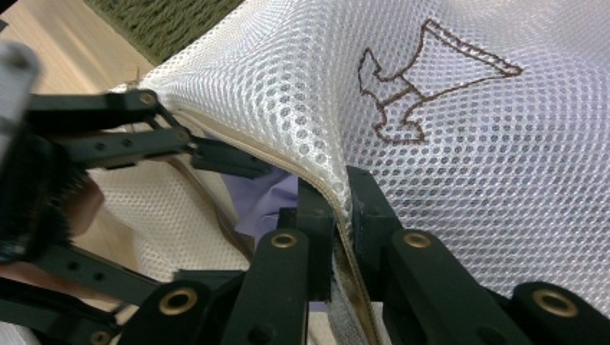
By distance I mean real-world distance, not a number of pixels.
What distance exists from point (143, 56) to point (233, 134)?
0.837 ft

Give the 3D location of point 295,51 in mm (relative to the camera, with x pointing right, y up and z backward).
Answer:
(-3, 45, -114)

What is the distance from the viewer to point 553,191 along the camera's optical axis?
0.473 feet

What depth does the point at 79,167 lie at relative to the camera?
13.6 centimetres

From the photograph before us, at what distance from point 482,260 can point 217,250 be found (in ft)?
0.542

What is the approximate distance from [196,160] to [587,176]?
19.1 cm

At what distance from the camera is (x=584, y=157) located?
14.5 centimetres

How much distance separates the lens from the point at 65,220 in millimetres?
125

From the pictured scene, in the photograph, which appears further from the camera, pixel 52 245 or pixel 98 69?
pixel 98 69

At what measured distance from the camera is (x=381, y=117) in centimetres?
16.1

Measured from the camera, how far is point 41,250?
11.5 cm

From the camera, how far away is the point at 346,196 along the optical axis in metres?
0.090

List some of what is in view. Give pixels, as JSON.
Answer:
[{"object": "cloth", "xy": [262, 200]}]

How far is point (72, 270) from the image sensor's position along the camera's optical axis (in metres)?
0.124

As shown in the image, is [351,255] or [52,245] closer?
[351,255]

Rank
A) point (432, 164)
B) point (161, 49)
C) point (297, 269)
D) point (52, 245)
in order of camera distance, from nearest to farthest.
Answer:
point (297, 269)
point (52, 245)
point (432, 164)
point (161, 49)

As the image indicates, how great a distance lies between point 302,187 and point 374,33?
4.58 inches

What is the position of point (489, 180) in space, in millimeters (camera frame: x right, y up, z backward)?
(85, -3, -142)
